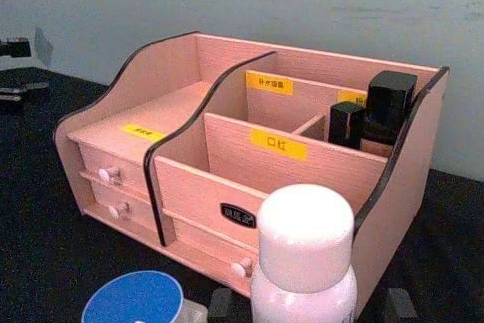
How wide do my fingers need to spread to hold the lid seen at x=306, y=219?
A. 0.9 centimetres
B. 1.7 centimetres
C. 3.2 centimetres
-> C
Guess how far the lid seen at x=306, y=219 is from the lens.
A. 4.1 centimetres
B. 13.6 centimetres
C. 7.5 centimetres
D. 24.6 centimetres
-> B
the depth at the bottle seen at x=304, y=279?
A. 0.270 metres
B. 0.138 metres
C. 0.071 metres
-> B
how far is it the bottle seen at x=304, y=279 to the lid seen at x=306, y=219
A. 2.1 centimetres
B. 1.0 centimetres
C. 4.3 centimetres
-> A
